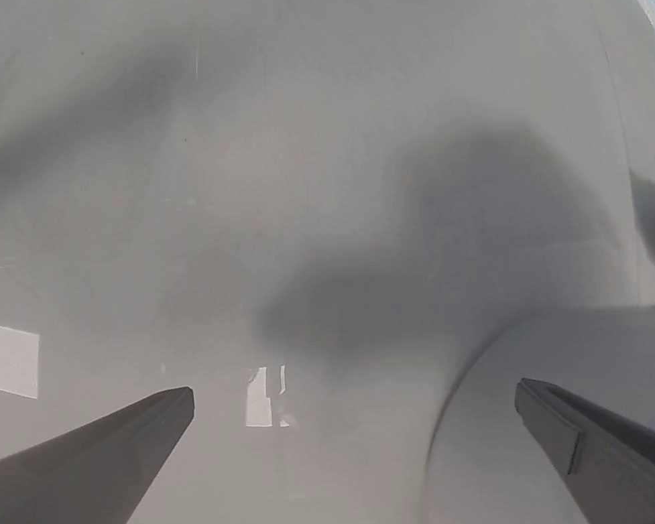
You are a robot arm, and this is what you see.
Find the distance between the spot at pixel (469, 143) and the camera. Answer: 19.6 centimetres
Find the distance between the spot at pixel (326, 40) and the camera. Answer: 17.0 centimetres
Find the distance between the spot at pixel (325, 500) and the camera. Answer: 15.4 centimetres
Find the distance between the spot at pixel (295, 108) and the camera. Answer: 16.2 centimetres
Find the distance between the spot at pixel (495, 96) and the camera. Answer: 20.9 centimetres
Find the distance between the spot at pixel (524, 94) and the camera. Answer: 22.0 centimetres
